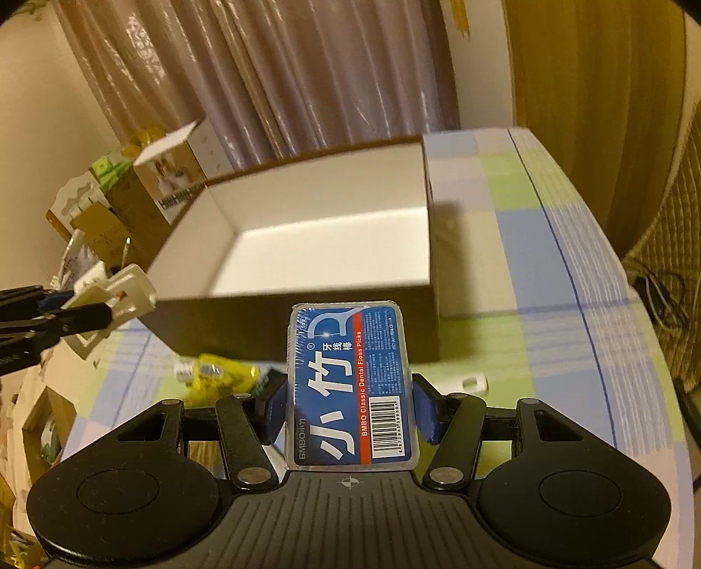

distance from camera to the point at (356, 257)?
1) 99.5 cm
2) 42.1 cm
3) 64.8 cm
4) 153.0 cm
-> 2) 42.1 cm
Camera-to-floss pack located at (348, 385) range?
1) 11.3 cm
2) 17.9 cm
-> 1) 11.3 cm
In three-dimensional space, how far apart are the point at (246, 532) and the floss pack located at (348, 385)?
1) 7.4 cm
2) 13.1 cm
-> 1) 7.4 cm
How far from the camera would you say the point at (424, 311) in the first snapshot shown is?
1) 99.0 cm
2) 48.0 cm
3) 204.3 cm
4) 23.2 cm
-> 4) 23.2 cm
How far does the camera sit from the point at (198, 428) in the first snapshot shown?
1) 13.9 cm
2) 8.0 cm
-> 2) 8.0 cm
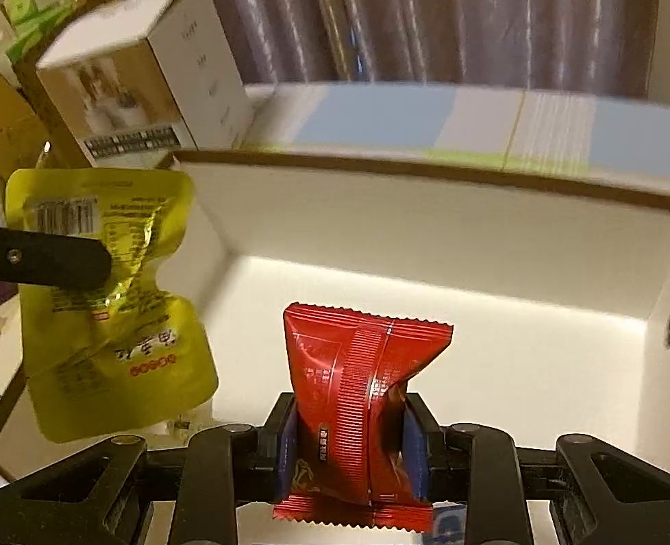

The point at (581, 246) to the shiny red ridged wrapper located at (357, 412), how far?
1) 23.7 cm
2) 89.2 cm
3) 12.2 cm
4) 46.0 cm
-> 1) 23.7 cm
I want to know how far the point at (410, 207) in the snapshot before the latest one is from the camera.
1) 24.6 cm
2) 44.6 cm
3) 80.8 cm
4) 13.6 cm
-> 2) 44.6 cm
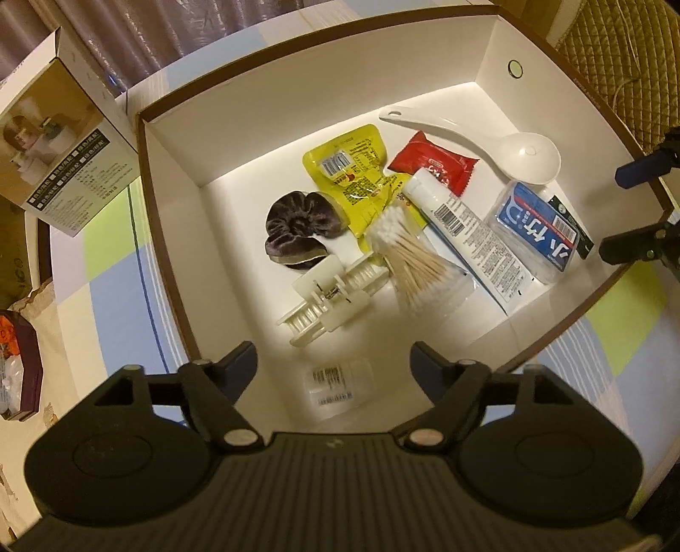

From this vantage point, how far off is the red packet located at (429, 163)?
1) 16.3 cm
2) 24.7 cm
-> 2) 24.7 cm
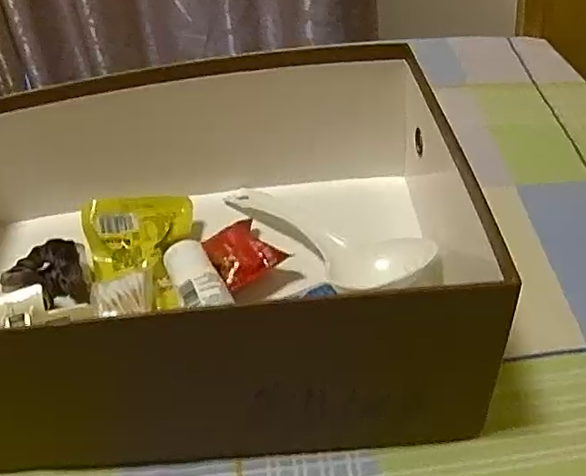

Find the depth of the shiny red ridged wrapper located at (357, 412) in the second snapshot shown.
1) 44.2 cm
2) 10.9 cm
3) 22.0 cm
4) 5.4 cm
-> 2) 10.9 cm
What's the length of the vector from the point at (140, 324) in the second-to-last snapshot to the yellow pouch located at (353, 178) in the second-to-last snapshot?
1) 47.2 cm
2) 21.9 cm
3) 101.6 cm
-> 2) 21.9 cm
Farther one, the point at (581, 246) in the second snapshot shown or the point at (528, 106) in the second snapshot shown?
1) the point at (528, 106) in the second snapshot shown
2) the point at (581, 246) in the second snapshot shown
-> 1) the point at (528, 106) in the second snapshot shown
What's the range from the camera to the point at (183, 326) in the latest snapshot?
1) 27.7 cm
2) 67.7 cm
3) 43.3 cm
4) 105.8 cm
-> 1) 27.7 cm
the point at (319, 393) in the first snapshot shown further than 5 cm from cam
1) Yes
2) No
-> 1) Yes
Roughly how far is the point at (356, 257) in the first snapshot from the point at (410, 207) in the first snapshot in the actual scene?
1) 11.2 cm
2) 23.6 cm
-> 1) 11.2 cm
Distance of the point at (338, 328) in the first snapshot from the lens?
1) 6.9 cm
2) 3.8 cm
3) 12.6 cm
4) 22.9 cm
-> 3) 12.6 cm
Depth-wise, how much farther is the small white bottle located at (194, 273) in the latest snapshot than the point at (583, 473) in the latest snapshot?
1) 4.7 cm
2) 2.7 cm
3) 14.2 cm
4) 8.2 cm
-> 4) 8.2 cm
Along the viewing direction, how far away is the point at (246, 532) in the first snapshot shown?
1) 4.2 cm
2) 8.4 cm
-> 1) 4.2 cm
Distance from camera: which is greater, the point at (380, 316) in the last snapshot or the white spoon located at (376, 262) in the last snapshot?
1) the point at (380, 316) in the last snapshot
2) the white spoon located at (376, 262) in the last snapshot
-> 2) the white spoon located at (376, 262) in the last snapshot
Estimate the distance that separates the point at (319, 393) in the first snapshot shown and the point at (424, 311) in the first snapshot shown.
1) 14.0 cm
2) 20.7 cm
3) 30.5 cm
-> 1) 14.0 cm
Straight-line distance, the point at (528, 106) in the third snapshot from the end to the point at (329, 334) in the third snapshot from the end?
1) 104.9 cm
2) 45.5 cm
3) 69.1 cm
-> 2) 45.5 cm
